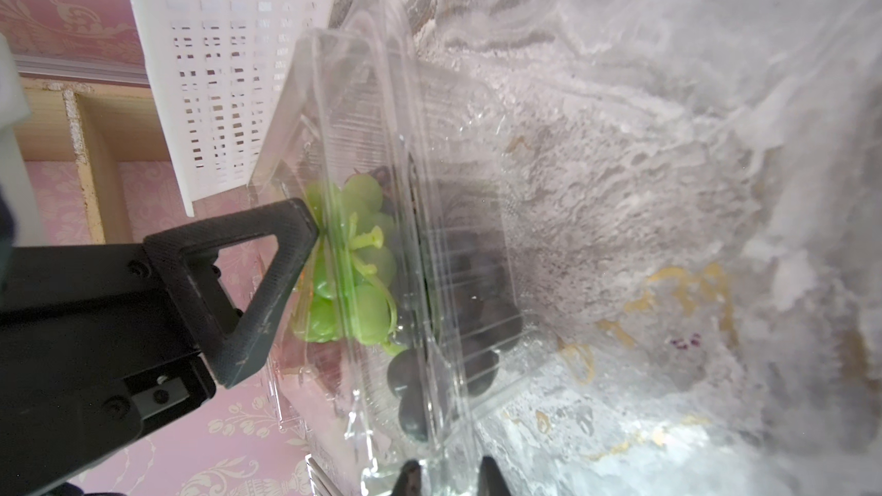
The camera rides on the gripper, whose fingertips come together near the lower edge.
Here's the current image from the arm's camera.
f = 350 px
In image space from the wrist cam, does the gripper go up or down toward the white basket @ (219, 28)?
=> up
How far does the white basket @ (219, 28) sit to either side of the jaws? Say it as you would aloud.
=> thirteen centimetres to the left
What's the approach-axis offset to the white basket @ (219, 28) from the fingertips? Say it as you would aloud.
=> sixteen centimetres
